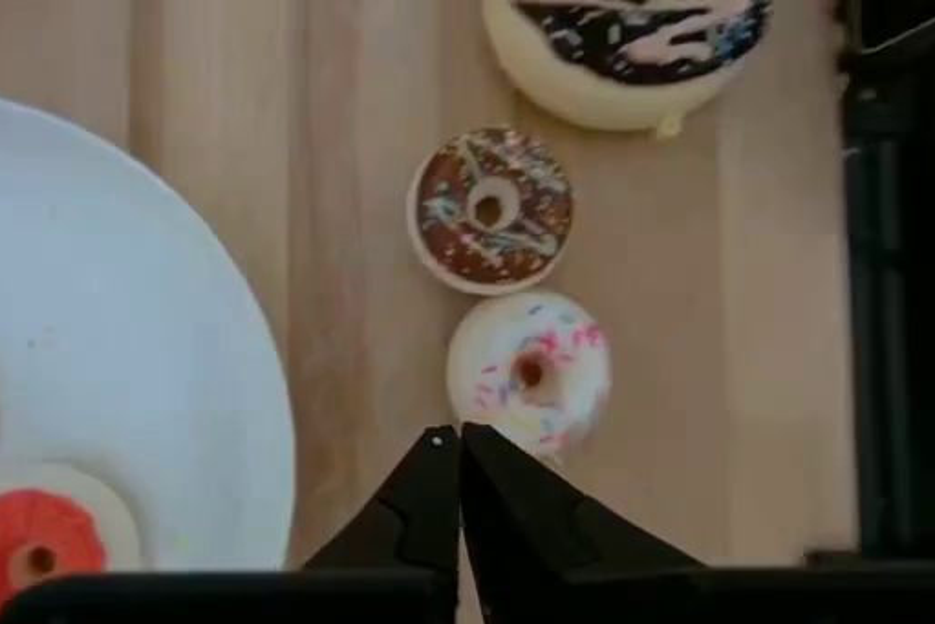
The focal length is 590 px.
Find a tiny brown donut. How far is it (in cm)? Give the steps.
Position in the image: (489, 204)
Endpoints: (489, 129), (489, 295)
Apparent span = 295 - 129 = 166 px
Actual span: about 4.7 cm
Distance from the camera = focal length * actual span / apparent span = 590 * 4.7 / 166 = 16.7 cm
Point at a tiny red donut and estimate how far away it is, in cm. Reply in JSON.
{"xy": [21, 520], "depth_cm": 14.3}
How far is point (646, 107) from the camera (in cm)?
16.7
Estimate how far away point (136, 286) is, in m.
0.154
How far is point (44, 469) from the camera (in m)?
0.147
